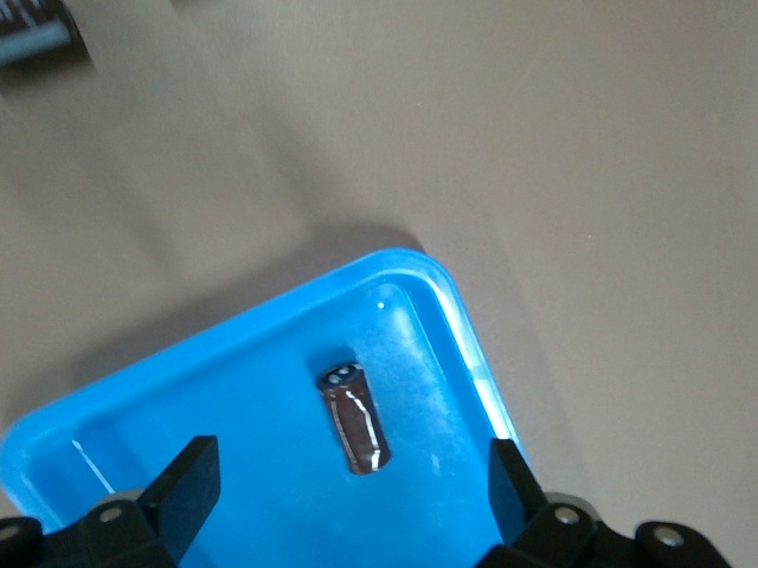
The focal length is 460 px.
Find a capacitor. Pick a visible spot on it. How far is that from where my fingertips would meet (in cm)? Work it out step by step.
Where the fingertips would meet: pixel (354, 462), depth ≈ 16.4 cm
Capacitor: pixel (353, 415), depth ≈ 26.0 cm
Forward = object depth - fingertip depth = 26.0 - 16.4 = 9.6 cm
Right of the fingertips ≈ -0.6 cm
Down from the fingertips ≈ 1.0 cm
Straight-line distance = √(forward² + right² + down²) = √(9.6² + (-0.6)² + 1.0²) = 9.7 cm
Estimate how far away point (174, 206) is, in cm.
24.8
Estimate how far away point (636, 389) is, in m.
0.321
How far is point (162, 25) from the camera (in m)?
0.227
